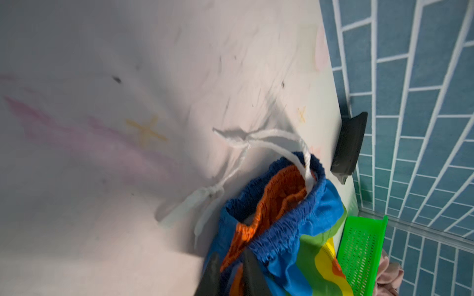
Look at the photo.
[request] Suppose the black calculator at (349, 143) and the white drawstring at (256, 138) were aligned directly in front of the lens, one behind the other. Which would hide the other, the white drawstring at (256, 138) or the black calculator at (349, 143)?
[reply] The white drawstring
[request] After turning this image 90 degrees to the right, is the black calculator at (349, 143) in the top or bottom half?
[reply] Bottom
[request] When passing the white drawstring at (256, 138) over to the black calculator at (349, 143), does the object travel rightward in the photo?
[reply] Yes
[request] Under the rule 'ignore the black calculator at (349, 143) unless it is the nearer of it and the white drawstring at (256, 138) to the lens', is the black calculator at (349, 143) ignored?
[reply] Yes
